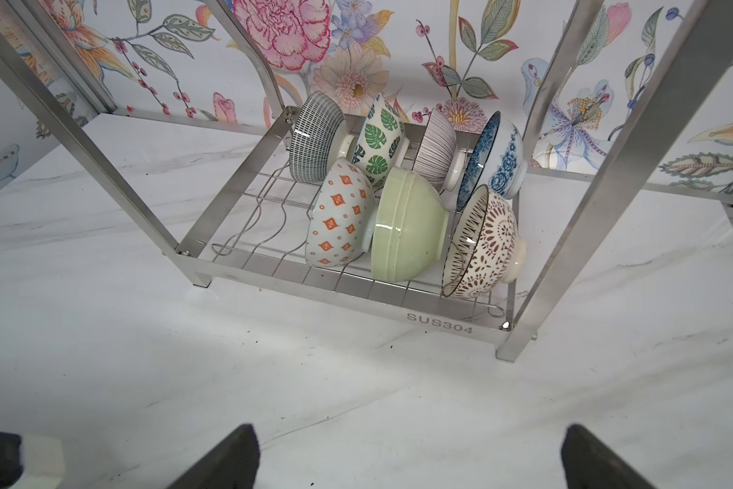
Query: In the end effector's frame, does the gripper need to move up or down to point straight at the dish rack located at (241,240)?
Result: down
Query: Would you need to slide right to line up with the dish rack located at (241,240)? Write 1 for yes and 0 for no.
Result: 0
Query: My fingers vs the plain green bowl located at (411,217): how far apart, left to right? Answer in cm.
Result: 0.7 cm right
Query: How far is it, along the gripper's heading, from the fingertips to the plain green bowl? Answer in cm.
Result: 20.5 cm
